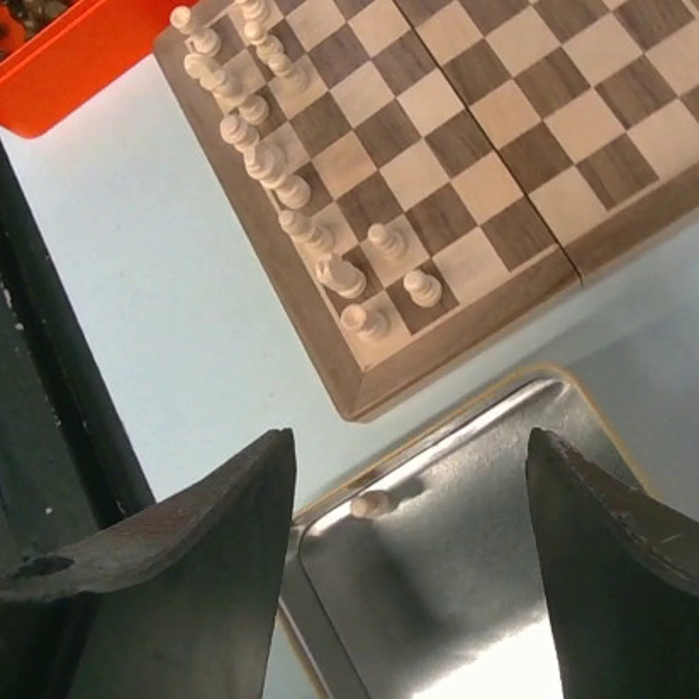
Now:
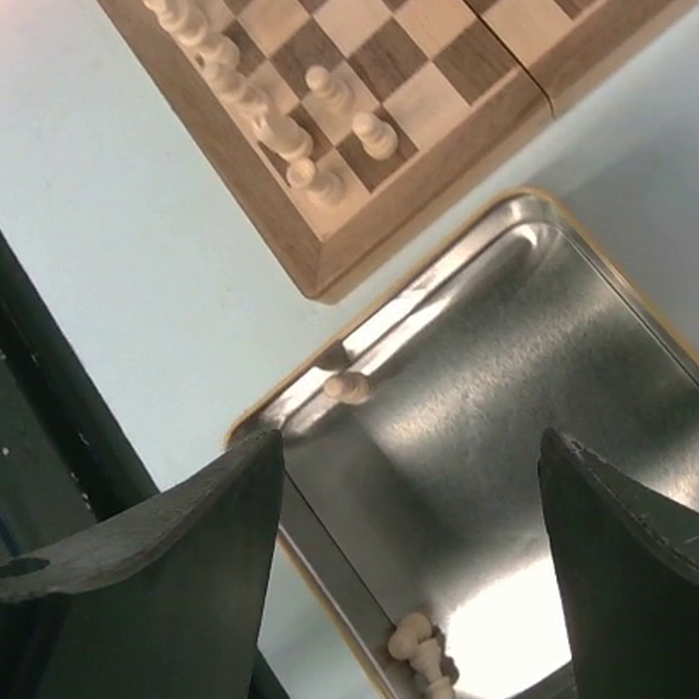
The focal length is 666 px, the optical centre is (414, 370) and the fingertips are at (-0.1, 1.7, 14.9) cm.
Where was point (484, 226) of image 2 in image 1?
[509, 386]
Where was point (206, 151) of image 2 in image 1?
[268, 272]
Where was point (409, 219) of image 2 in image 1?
[444, 363]
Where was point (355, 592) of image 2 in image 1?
[353, 692]
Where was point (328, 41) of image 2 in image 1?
[390, 195]
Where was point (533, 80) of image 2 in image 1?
[567, 258]
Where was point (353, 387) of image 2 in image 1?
[376, 505]
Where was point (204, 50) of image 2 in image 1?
[281, 190]
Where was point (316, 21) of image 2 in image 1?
[382, 175]
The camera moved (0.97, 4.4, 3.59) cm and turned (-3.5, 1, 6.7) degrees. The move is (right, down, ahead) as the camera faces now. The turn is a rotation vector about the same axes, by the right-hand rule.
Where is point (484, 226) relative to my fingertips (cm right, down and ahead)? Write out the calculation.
Same point in image 1: (509, 386)
Lens distortion: small
Corrected for the turn = (509, 386) rotated by (3.5, -1, -6.7) degrees = (496, 335)
Parallax in y = 335 - 226 = 109 px
Pixels from centre = 335 - 370 = -35 px
Depth = (focal length * move down - pixels from centre * move ahead) / parallax = (666 * 4.4 - (-35) * 3.59) / 109 = (2930.4 - (-125.65)) / 109 = 3056.05 / 109 = 28.0 cm
Right of the camera = (x - centre x) * depth / focal length = (484 - 414) * 28.0 / 666 = 2.9 cm
Down from the camera = (y - centre y) * depth / focal length = (226 - 370) * 28.0 / 666 = -6.1 cm
Offset = (right, down, depth) - fingertips = (2.9, -6.1, 28.0) - (-0.1, 1.7, 14.9) = (3.0, -7.8, 13.1) cm
Between the fingers? no
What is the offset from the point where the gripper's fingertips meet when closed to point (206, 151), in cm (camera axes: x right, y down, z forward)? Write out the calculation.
Same point in image 1: (268, 272)
Lens distortion: small
Corrected for the turn = (268, 272) rotated by (3.5, -1, -6.7) degrees = (241, 248)
Parallax in y = 248 - 151 = 97 px
Pixels from centre = 248 - 370 = -122 px
Depth = (focal length * move down - pixels from centre * move ahead) / parallax = (666 * 4.4 - (-122) * 3.59) / 97 = (2930.4 - (-437.98)) / 97 = 3368.38 / 97 = 34.7 cm
Right of the camera: about -11.0 cm
Down from the camera: about -11.5 cm
Offset = (right, down, depth) - fingertips = (-11.0, -11.5, 34.7) - (-0.1, 1.7, 14.9) = (-10.9, -13.2, 19.8) cm
Between the fingers? no
